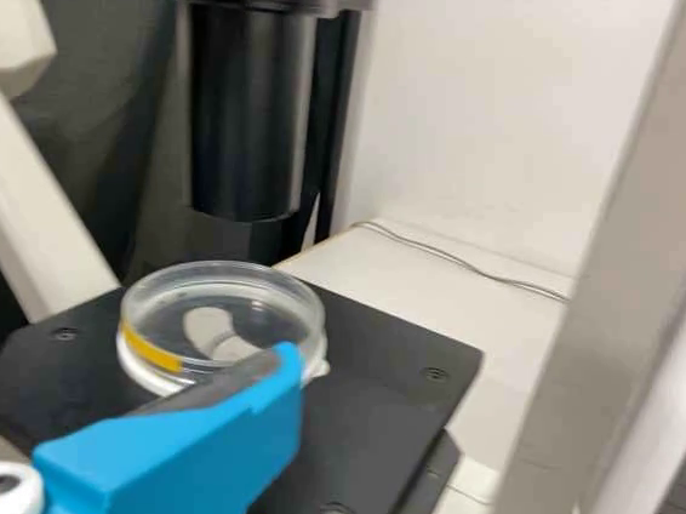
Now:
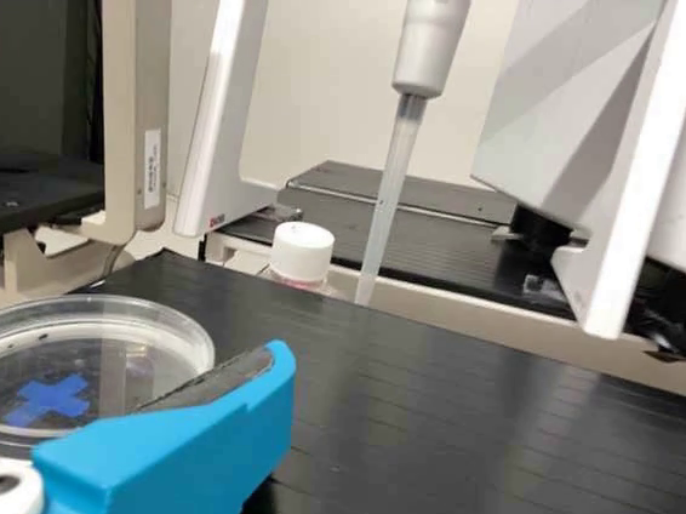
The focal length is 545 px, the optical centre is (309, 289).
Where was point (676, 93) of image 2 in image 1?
out of view
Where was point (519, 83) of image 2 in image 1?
out of view
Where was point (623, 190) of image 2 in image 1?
out of view
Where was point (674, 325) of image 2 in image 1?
out of view
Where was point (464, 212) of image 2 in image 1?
out of view
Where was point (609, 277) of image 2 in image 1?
out of view
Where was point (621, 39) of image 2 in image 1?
out of view
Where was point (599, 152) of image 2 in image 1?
out of view
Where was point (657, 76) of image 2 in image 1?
out of view
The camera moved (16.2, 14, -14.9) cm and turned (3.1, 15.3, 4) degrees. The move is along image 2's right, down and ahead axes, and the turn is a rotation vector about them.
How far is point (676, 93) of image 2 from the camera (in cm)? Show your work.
Same point in image 1: out of view, so can't triangulate
Estimated depth ≈ 32.4 cm
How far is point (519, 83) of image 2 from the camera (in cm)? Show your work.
Same point in image 1: out of view, so can't triangulate
Estimated depth ≈ 58.4 cm
